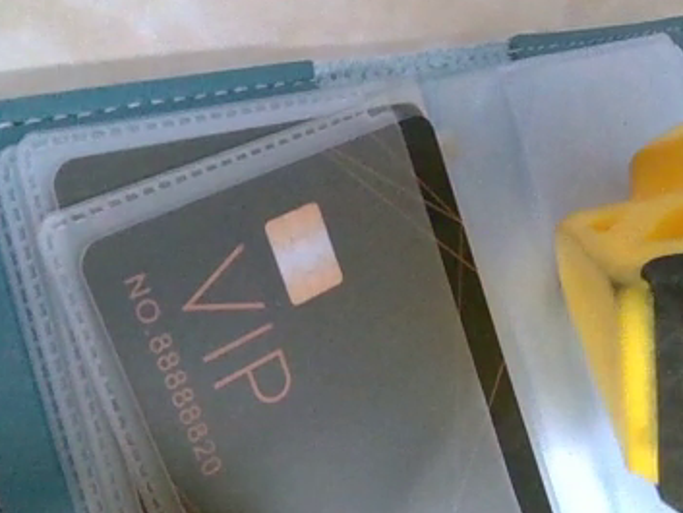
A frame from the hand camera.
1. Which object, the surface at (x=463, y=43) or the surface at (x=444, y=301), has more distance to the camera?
The surface at (x=463, y=43)
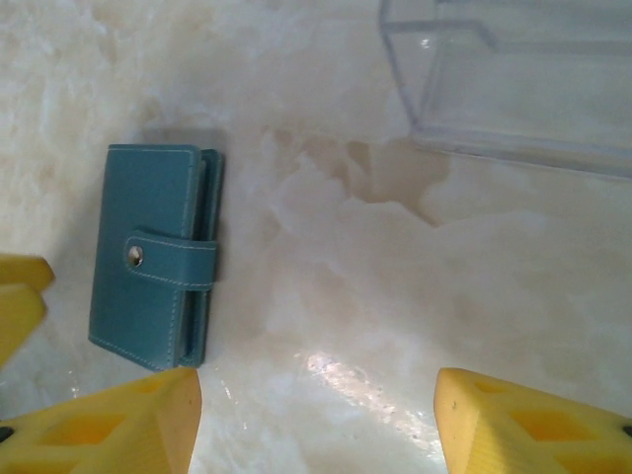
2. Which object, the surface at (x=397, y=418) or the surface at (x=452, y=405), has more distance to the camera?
The surface at (x=397, y=418)
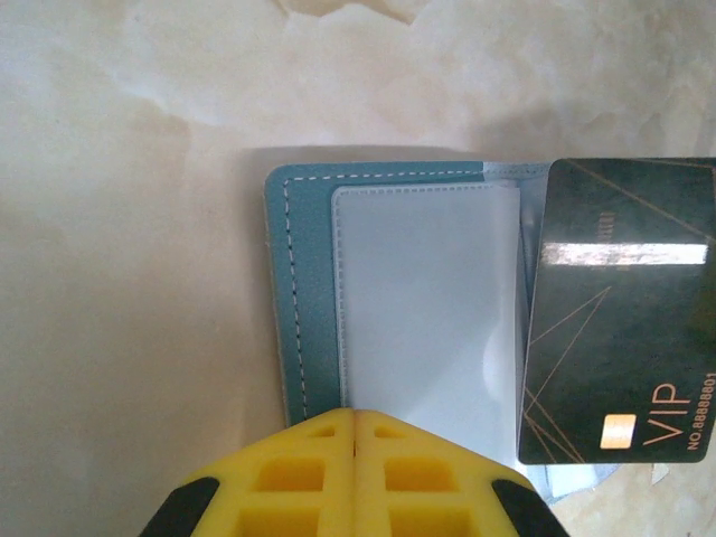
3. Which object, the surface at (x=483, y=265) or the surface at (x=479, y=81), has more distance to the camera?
The surface at (x=479, y=81)
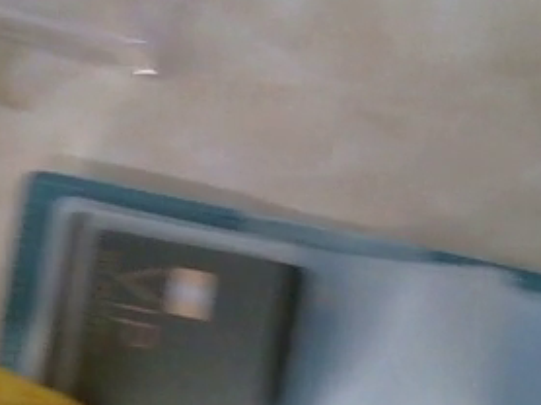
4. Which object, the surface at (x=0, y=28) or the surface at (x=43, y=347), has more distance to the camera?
The surface at (x=0, y=28)
